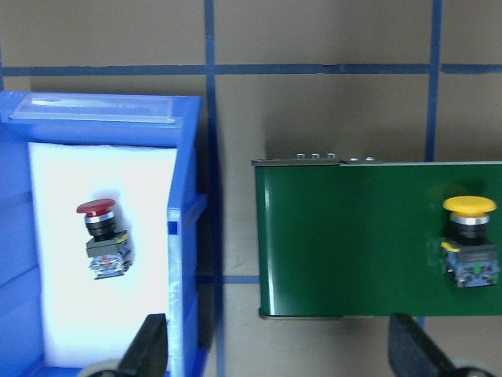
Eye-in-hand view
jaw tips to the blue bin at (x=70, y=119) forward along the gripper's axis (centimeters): 20
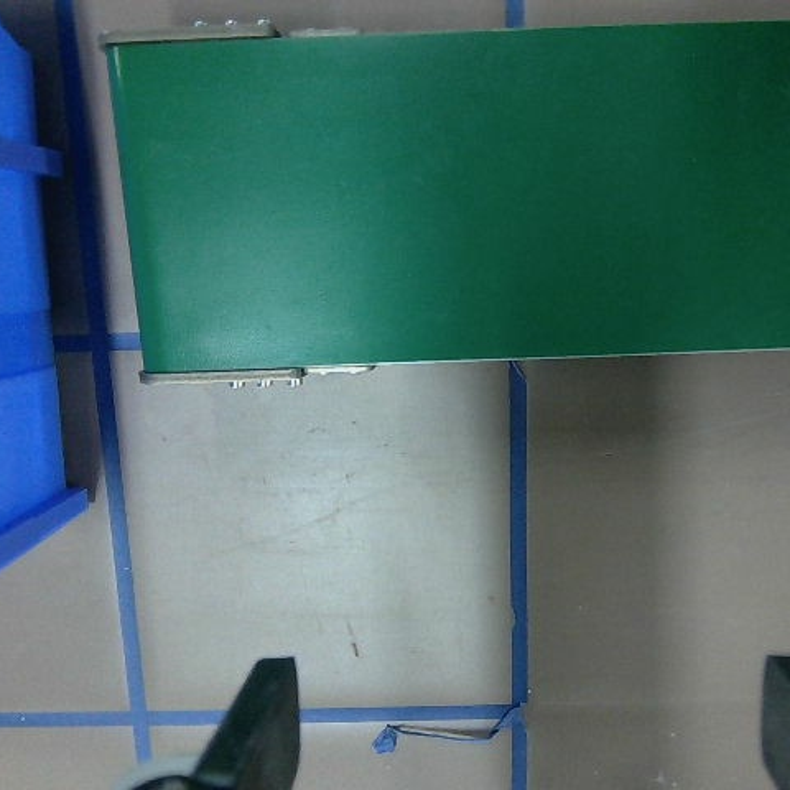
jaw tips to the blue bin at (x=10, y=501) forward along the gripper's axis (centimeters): 23
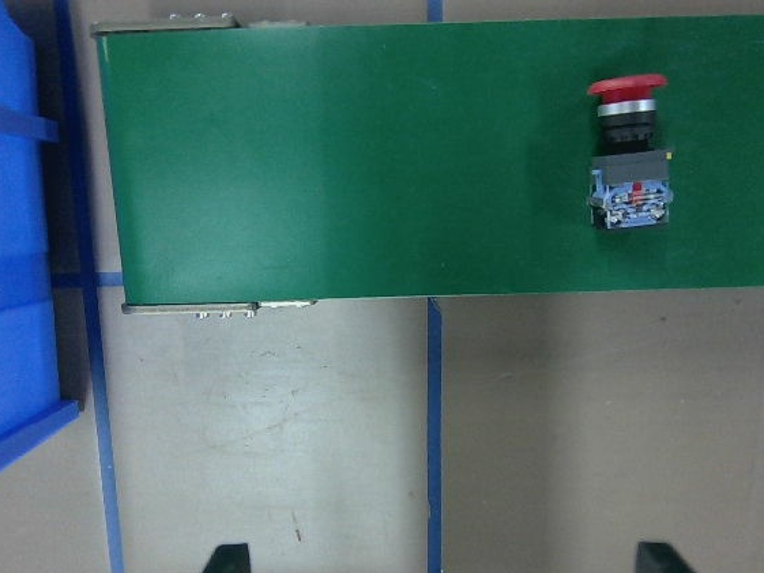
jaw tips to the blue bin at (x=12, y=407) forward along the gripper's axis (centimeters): 23
